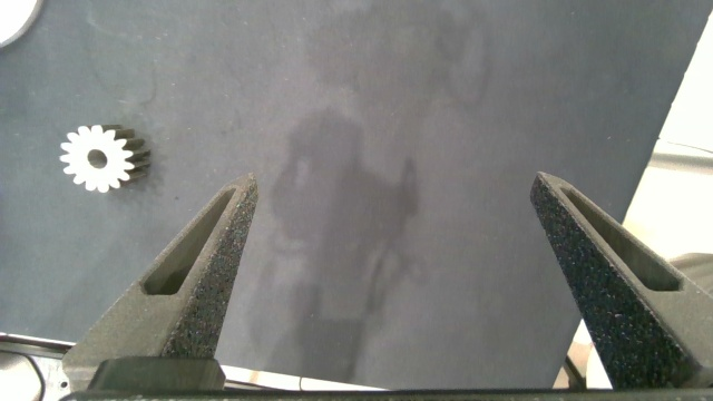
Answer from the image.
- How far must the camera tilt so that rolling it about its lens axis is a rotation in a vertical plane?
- roughly 76 degrees
